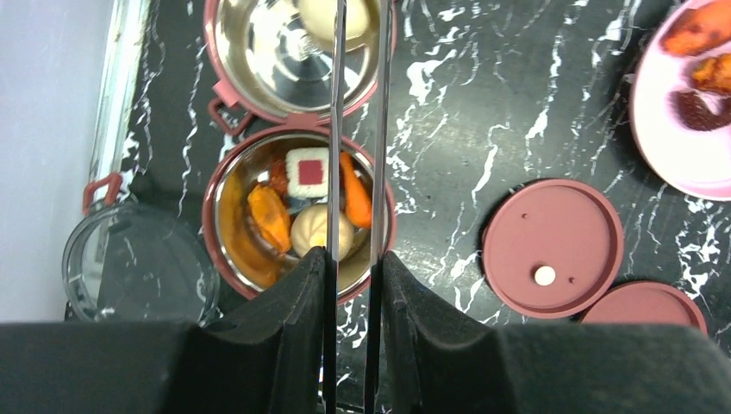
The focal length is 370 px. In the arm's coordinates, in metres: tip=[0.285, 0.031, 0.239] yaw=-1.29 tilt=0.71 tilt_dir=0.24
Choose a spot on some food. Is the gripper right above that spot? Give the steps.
Food: at (310, 222)
Spot straight below the gripper: (347, 197)
Offset right in the picture ≈ -0.033 m
Offset up in the picture ≈ -0.025 m
Picture right, in the arm's axes = (cos(yaw), sin(yaw)) = (cos(-1.29), sin(-1.29)) = (0.277, -0.961)
Picture up, in the arm's axes = (-sin(yaw), cos(yaw)) = (0.961, 0.277)
Move = offset right × picture right + offset up × picture up = -0.033 × (0.277, -0.961) + (-0.025) × (0.961, 0.277) = (-0.033, 0.025) m
Target = tip + move = (0.285, 0.031) + (-0.033, 0.025) = (0.252, 0.056) m
Distance to move = √((-0.033)² + 0.025²) = 0.041 m
Lined up (within 0.02 m)? 0.041 ≥ 0.02, so no
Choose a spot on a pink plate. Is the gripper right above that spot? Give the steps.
Pink plate: at (686, 154)
Spot straight below the gripper: (347, 197)
Offset right in the picture ≈ 0.338 m
Offset up in the picture ≈ 0.038 m
Picture right, in the arm's axes = (cos(yaw), sin(yaw)) = (cos(-1.29), sin(-1.29)) = (0.277, -0.961)
Picture up, in the arm's axes = (-sin(yaw), cos(yaw)) = (0.961, 0.277)
Move = offset right × picture right + offset up × picture up = 0.338 × (0.277, -0.961) + 0.038 × (0.961, 0.277) = (0.130, -0.314) m
Target = tip + move = (0.285, 0.031) + (0.130, -0.314) = (0.415, -0.283) m
Distance to move = √(0.130² + (-0.314)²) = 0.340 m
Lined up (within 0.02 m)? 0.340 ≥ 0.02, so no
